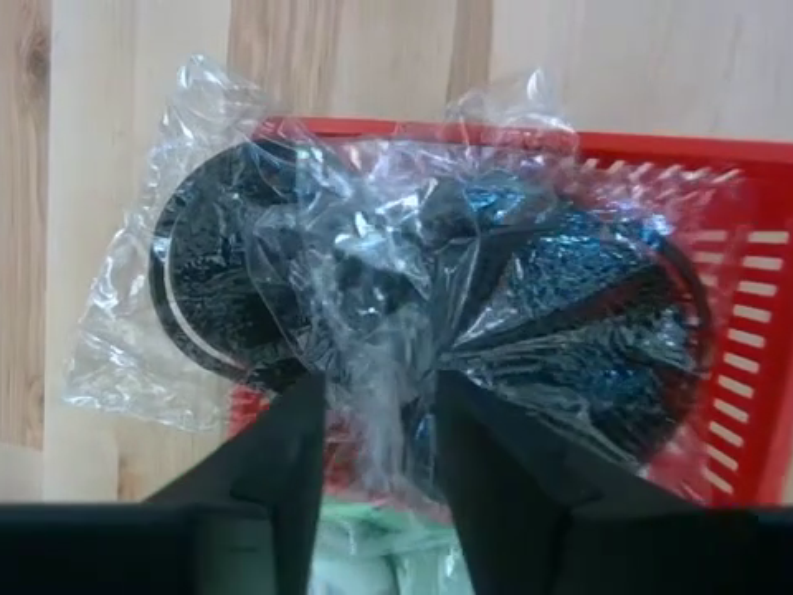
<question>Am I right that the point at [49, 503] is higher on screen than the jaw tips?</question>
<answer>nope</answer>
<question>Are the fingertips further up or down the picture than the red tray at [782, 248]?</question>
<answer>down</answer>
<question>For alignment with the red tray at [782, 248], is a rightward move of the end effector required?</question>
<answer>yep</answer>
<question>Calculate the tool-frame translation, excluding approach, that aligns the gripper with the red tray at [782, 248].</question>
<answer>right 4.2 inches; up 0.8 inches</answer>
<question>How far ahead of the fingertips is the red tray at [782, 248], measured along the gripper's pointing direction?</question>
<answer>about 1.5 inches</answer>
